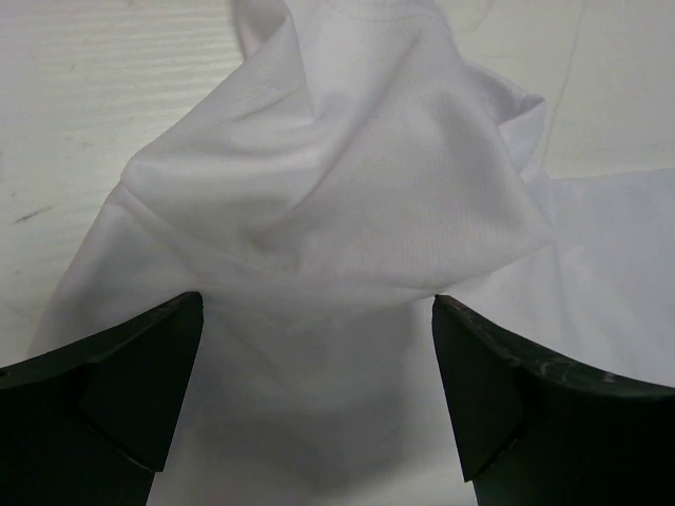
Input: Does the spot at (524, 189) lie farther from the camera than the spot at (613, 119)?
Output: No
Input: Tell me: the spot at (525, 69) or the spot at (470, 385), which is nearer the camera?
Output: spot at (470, 385)
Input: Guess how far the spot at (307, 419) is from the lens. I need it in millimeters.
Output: 162
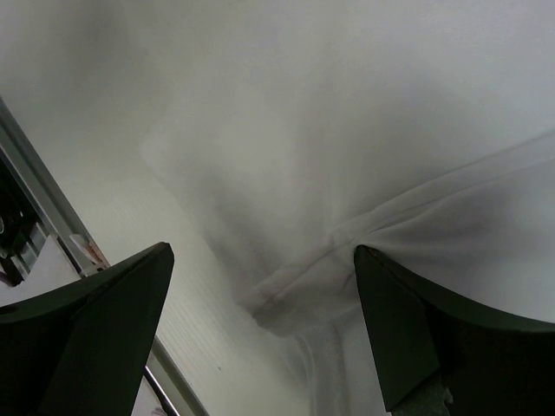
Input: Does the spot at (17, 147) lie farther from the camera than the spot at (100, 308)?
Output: Yes
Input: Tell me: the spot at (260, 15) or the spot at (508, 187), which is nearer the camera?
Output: spot at (508, 187)
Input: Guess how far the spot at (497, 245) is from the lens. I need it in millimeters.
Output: 125
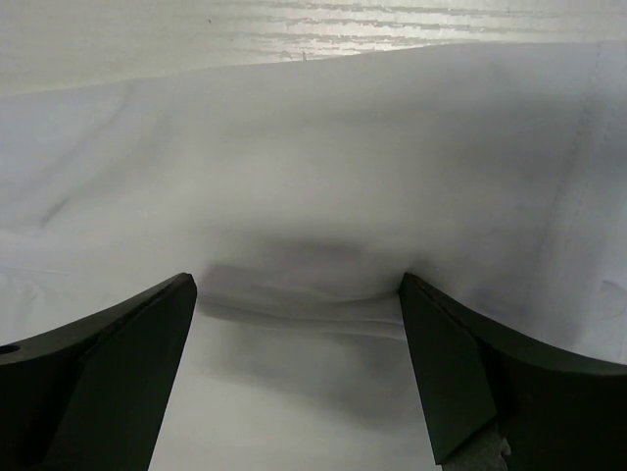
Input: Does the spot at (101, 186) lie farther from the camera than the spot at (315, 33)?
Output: Yes
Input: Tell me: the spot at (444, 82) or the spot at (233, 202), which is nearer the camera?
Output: spot at (444, 82)
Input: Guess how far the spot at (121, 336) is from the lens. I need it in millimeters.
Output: 92
